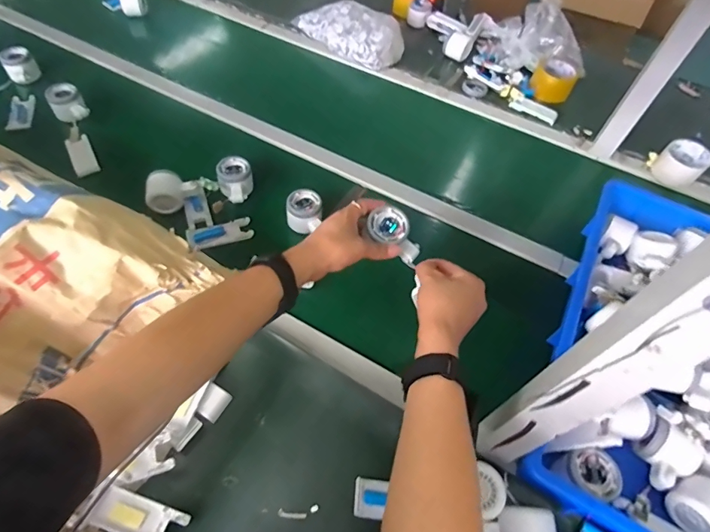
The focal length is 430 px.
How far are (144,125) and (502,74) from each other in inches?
33.41

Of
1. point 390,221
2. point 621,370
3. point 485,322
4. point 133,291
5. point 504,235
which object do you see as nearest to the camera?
point 621,370

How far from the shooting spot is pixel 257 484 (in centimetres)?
50.6

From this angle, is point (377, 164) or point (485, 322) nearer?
point (485, 322)

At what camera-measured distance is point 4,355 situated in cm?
44.8

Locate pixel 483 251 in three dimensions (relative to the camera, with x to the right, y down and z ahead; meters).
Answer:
(0.266, -0.030, 0.904)

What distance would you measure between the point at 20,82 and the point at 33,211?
2.242 feet

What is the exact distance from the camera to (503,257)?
891 mm

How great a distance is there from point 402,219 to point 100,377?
1.321ft

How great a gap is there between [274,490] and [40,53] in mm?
1114

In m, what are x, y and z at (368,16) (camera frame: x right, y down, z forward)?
(0.032, -0.635, 1.095)

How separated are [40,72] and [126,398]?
102.3 centimetres

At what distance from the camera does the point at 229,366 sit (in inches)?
22.87

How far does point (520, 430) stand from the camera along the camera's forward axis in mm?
440

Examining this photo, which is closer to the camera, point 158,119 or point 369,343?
point 369,343

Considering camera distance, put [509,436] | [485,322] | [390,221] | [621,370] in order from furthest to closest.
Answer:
[485,322]
[390,221]
[509,436]
[621,370]

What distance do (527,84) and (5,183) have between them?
42.80 inches

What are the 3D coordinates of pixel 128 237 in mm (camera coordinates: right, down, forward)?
(-268, -33, 496)

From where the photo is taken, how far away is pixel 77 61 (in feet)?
3.277

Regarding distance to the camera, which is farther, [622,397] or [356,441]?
[356,441]

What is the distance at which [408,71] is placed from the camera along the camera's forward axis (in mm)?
1088

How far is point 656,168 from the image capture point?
926 millimetres

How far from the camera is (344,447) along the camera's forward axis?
522mm
